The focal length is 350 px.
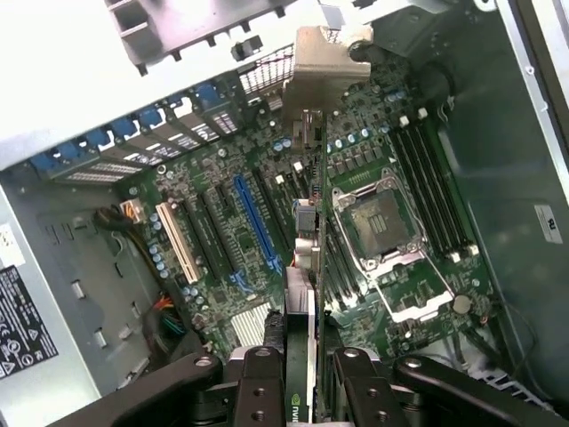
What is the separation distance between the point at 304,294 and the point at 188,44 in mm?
333

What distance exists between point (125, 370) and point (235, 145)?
0.734 feet

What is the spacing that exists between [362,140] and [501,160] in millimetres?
129

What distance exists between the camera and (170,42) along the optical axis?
0.365 meters

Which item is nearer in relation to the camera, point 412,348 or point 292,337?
point 292,337

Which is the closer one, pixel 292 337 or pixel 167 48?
pixel 292 337

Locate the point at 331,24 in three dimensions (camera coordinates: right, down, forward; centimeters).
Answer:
(2.8, -11.6, 20.8)

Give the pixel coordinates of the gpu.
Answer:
(302, 268)

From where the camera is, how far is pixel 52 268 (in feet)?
0.756

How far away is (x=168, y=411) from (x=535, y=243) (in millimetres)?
301

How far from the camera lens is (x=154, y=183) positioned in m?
0.361

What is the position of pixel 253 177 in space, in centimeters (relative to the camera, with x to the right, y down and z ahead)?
(-3.1, -4.1, 35.9)

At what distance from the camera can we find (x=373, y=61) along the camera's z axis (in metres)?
0.334

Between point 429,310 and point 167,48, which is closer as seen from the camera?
point 429,310

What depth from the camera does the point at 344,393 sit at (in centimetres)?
8.6

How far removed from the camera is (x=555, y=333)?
298 millimetres

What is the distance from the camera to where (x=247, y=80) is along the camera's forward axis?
0.283 meters

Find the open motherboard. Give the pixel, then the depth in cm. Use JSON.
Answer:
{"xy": [266, 222], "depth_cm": 36.2}

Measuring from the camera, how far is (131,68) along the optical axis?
0.368 metres
